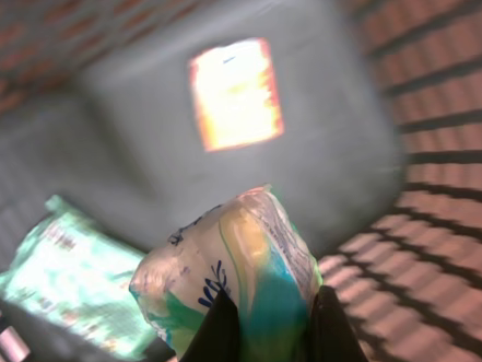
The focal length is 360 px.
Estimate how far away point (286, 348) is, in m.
0.078
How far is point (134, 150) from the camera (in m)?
0.293
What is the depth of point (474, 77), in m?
0.235
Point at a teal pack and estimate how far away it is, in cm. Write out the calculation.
Location: (65, 280)
Opposite edges: (62, 326), (118, 242)
Size in pixels = sqrt((118 - 62)^2 + (326 - 242)^2) = 101 px
Physical size ≈ 7.6 cm
Depth = focal length * physical size / size in pixels = 360 * 7.6 / 101 = 27.1 cm
